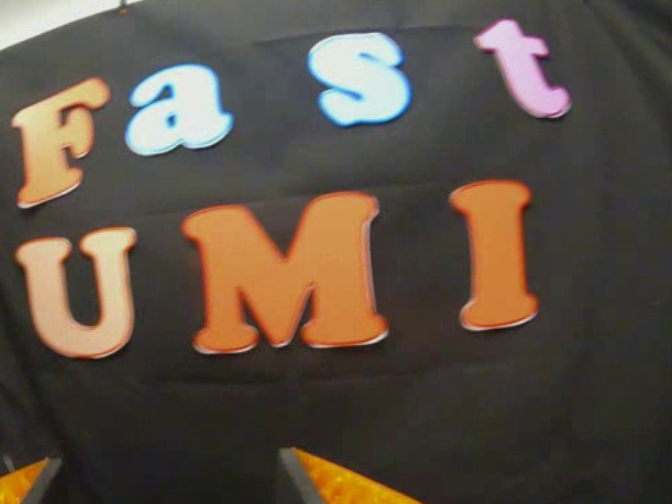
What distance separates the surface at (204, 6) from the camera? It's roughly 1.020 m from the lens.
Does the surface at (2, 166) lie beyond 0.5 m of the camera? yes
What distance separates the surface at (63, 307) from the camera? Estimated at 0.906 m.
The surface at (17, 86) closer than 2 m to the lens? yes
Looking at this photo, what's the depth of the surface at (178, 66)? Roughly 0.983 m.
